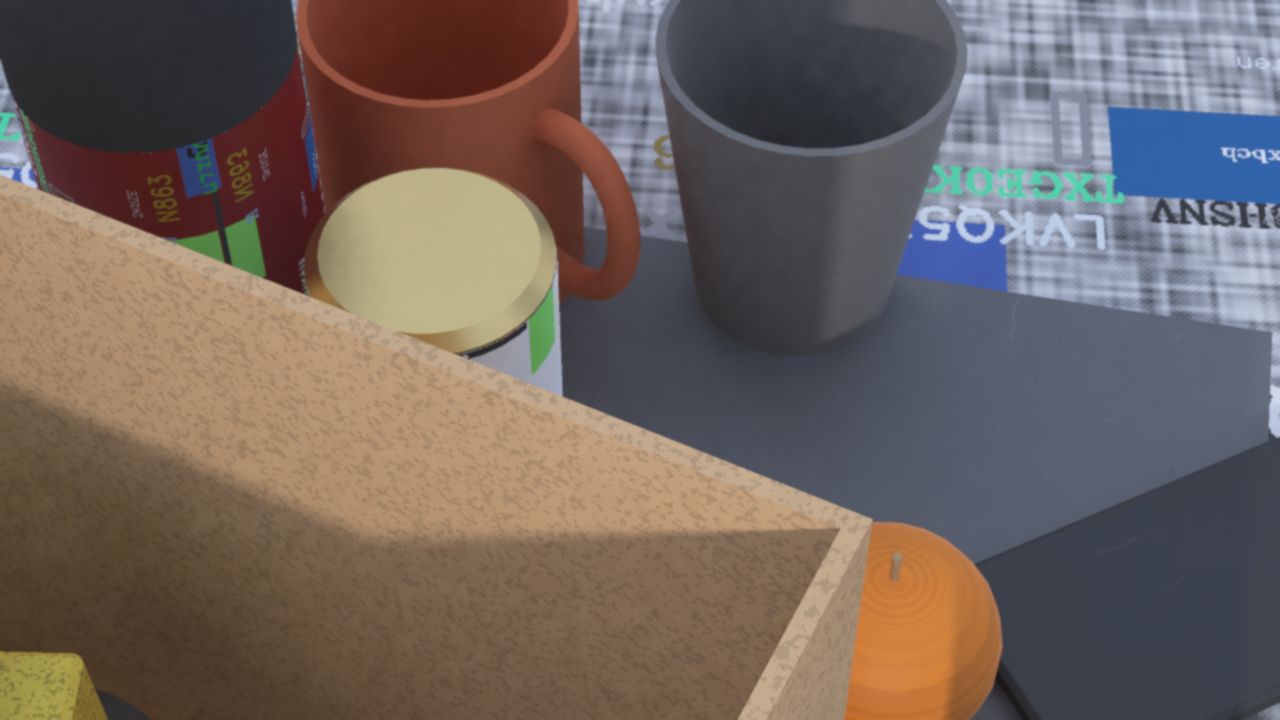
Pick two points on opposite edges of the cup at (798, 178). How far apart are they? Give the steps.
Physical size ≈ 7.5 cm
Edges: (677, 178), (928, 178)
Size in the image = 928 − 677 = 251 px
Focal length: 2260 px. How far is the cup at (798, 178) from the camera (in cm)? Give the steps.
Distance = focal length × physical size / size in the image = 2260 × 7.5 / 251 = 67.5 cm
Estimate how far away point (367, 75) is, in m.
0.728
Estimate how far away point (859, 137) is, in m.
0.729
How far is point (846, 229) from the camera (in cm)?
66.6
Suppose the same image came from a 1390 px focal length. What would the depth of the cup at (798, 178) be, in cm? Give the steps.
Distance = focal length × physical size / size in the image = 1390 × 7.5 / 251 = 41.5 cm
